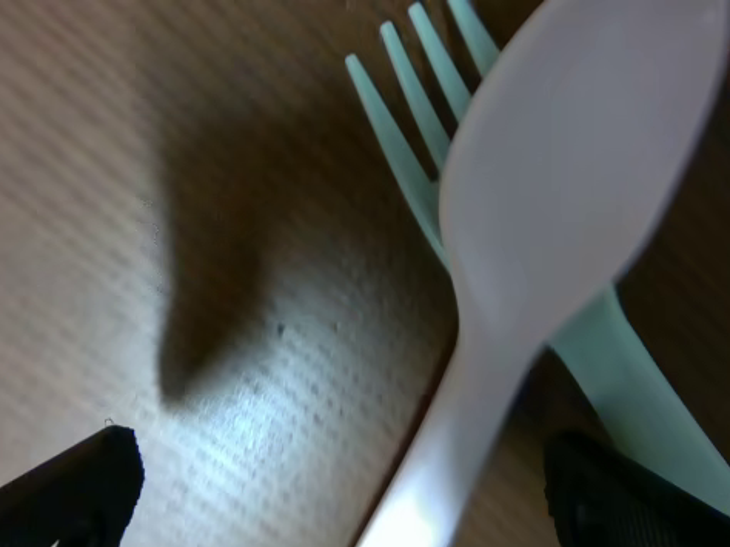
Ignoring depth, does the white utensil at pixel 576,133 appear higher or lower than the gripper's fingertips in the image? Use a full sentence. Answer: In the image, the white utensil at pixel 576,133 appears higher than the gripper's fingertips.
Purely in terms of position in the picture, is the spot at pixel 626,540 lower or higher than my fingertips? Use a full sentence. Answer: The spot at pixel 626,540 is lower in the picture.
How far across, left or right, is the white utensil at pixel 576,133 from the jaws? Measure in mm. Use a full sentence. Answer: Lining my fingers up with the white utensil at pixel 576,133 takes a sideways move of 39 millimeters to the right.
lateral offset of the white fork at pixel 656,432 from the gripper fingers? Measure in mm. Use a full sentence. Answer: Compared with the fingertips, the white fork at pixel 656,432 sits off to the side by 65 millimeters to the right.
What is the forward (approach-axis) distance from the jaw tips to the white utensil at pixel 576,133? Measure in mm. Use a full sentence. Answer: In the gripper's forward direction, the gap from the tips to the white utensil at pixel 576,133 measures 10 millimeters.
